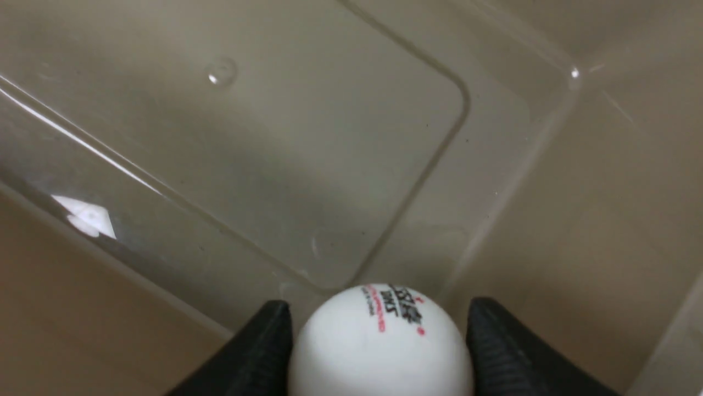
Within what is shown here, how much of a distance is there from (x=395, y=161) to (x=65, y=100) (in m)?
0.123

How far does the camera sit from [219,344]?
0.180 meters

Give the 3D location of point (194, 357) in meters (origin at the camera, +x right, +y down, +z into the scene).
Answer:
(-0.055, 0.049, 0.163)

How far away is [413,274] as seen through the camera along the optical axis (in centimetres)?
19.1

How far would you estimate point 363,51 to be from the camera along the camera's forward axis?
193 mm

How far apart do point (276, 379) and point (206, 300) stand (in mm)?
93

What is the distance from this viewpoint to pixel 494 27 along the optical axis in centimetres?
19.7

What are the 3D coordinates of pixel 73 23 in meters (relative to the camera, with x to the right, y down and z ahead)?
(-0.106, -0.067, 0.183)

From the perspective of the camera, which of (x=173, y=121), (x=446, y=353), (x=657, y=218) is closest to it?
(x=446, y=353)

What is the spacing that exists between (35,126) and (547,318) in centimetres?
18.7

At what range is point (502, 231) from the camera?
0.193m

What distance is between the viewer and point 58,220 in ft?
0.589

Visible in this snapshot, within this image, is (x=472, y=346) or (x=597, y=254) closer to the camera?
(x=472, y=346)

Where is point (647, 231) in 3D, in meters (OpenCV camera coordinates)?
(0.079, 0.007, 0.139)

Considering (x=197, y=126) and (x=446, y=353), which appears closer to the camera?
(x=446, y=353)

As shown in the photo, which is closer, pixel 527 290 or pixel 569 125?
pixel 527 290

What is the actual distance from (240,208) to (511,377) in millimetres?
125

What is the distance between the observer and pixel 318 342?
9.3cm

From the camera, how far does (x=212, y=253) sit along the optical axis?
0.605ft

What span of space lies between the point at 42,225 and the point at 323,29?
0.124 m

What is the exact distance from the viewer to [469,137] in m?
0.195

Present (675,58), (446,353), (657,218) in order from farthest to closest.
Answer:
(675,58) > (657,218) > (446,353)

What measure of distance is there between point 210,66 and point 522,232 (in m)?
0.131
